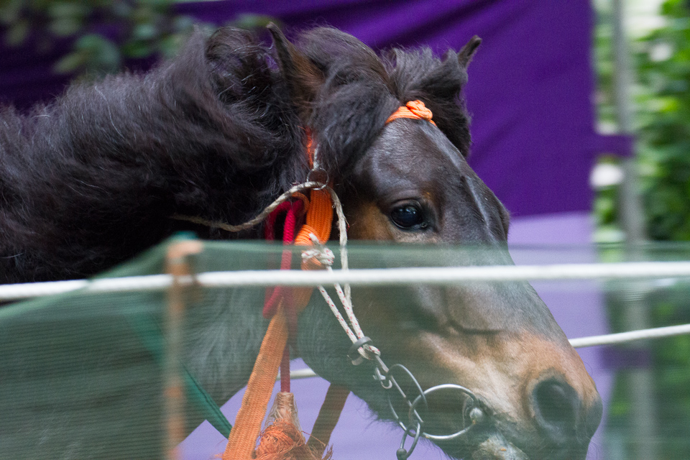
Prompt: If you measured straight from the orange hair tie seen at x=412, y=112 to the metal ring seen at x=471, y=410 with a ruler, what would you get?
a) 15.7 inches
b) 32.2 inches
Response: a

Prompt: For this image, determine the depth of the metal ring seen at x=471, y=410.
a) 410.2 inches
b) 86.5 inches
c) 39.7 inches
d) 188.4 inches
Response: c

Prompt: How far away from the viewer does the red rope seen at x=282, y=290 sit?
a) 72.3 inches
b) 39.0 inches
c) 133.9 inches
Response: b

Prompt: Determine the additional camera distance of the spot at pixel x=311, y=103 over the spot at pixel x=263, y=297.
a) 12.4 inches
b) 7.5 inches
c) 20.6 inches
d) 34.2 inches
Response: b

Prompt: Is the orange hair tie at less than 35 inches from the camera?
a) No
b) Yes
Response: a

